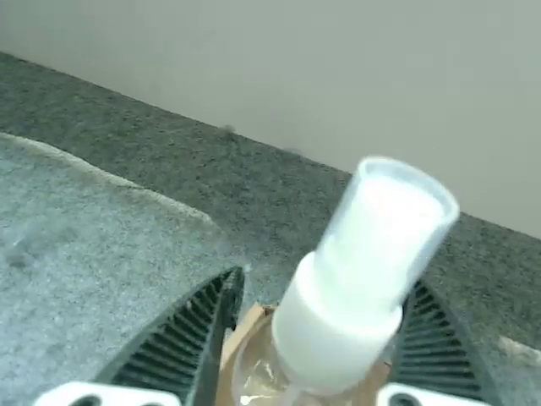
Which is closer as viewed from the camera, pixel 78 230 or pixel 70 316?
pixel 70 316

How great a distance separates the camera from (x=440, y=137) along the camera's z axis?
26.0 cm

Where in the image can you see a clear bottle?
(258,367)

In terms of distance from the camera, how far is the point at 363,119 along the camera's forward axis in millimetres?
277

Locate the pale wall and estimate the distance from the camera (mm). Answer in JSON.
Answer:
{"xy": [338, 77], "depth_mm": 265}

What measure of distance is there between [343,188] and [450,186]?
76 millimetres

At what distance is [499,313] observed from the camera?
0.22 metres

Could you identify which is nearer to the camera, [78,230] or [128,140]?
[78,230]

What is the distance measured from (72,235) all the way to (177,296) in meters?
0.08

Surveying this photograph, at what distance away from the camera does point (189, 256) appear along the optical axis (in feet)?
0.77

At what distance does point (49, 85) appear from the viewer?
14.31 inches

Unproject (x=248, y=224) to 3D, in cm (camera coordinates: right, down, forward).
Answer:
(-2.2, 1.4, 25.7)

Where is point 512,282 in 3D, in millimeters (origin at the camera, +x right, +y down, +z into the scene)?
(147, 50, 242)

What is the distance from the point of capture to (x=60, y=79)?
1.226 feet

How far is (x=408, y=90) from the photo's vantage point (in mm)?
250

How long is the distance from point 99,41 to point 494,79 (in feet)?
1.04

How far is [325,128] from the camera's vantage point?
11.61 inches

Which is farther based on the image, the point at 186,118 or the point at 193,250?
the point at 186,118

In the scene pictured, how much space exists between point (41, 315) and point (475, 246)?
0.27 metres
